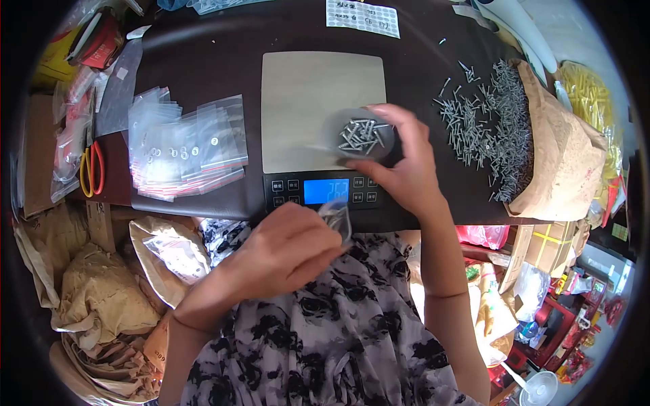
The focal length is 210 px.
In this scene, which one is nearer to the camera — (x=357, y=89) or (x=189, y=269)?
(x=357, y=89)

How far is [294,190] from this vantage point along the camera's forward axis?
266mm

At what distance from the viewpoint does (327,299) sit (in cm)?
26.5

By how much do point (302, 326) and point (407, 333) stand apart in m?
0.129

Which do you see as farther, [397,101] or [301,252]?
[397,101]

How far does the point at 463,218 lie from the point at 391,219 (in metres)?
0.165

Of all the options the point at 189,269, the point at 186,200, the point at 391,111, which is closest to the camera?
the point at 391,111

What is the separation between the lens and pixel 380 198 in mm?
294

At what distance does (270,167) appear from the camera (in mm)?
239

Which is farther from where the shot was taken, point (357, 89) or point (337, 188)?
point (337, 188)

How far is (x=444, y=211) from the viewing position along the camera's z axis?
0.220m

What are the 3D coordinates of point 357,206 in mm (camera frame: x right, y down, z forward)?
(45, 7, 291)

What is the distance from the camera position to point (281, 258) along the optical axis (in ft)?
0.509

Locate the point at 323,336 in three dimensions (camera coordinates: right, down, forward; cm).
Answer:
(-0.2, 15.7, 20.6)

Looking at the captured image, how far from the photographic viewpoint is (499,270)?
1.785 feet

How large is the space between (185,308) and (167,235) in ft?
0.692

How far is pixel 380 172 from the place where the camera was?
0.216 meters

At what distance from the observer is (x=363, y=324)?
0.223 m

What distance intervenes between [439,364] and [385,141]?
0.881 ft

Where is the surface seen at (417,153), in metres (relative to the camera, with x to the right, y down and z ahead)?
(0.091, -0.048, 0.188)

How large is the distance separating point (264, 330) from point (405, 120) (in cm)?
26.1

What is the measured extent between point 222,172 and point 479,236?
2.399ft

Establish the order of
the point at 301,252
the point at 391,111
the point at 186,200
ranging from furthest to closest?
the point at 186,200 → the point at 391,111 → the point at 301,252
